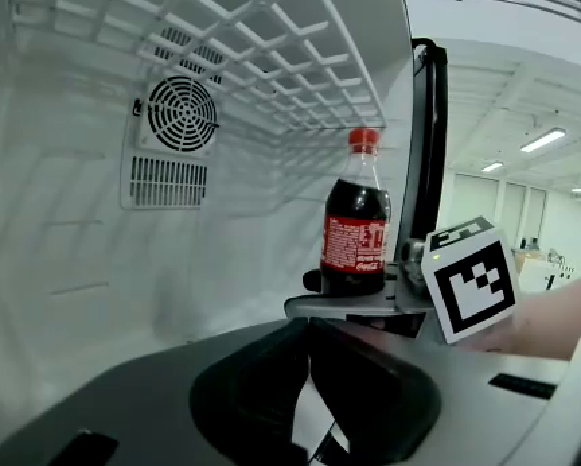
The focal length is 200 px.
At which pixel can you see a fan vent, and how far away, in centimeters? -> (178, 119), 17.6 centimeters
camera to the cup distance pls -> The camera can't see the cup from here.
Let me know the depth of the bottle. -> Maybe 15.6 centimeters.
